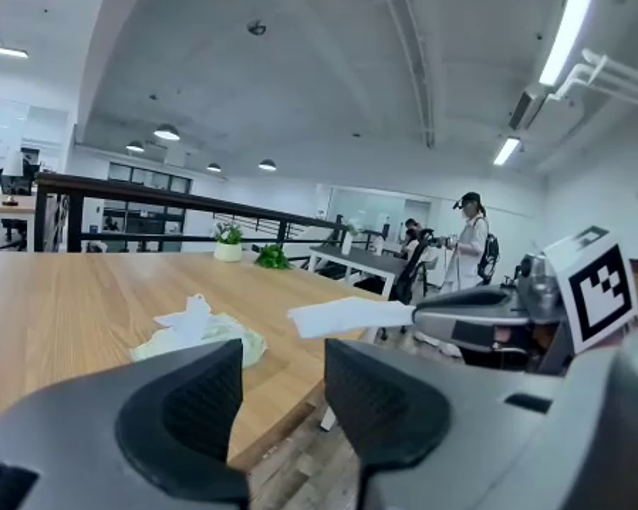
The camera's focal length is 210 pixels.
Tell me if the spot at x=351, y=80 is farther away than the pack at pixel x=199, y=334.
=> yes
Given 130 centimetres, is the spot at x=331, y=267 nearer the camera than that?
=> no
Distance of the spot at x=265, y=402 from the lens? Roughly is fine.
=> 26 centimetres
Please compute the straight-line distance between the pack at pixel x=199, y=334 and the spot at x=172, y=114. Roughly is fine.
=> 626 centimetres
